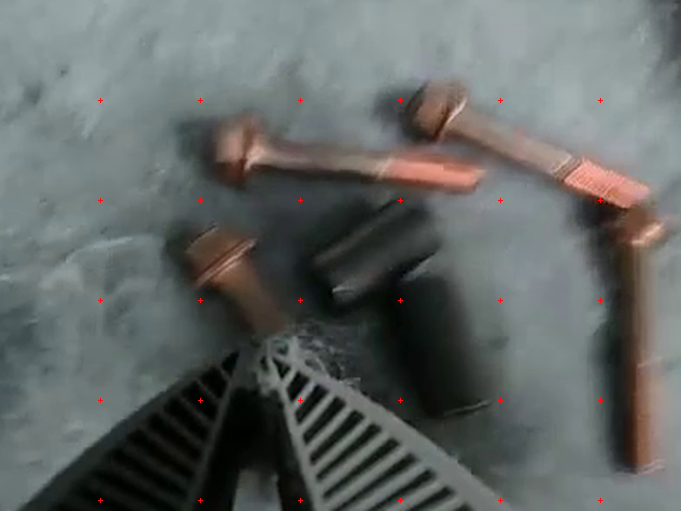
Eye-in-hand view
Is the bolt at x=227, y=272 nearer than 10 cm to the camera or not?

no

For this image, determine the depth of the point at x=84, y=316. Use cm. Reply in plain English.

17.8 cm from the camera.

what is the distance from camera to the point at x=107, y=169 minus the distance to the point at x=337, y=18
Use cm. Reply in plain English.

Close to -3.5 cm.

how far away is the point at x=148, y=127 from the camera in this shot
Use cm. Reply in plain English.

Estimated at 19.8 cm.

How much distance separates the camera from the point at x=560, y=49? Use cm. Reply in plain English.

I'd say 24.5 cm.

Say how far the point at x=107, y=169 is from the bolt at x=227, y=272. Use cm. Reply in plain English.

roughly 4.2 cm

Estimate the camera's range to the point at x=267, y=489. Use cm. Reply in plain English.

Close to 17.6 cm.

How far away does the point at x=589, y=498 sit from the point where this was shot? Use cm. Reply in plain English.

About 19.7 cm from the camera.

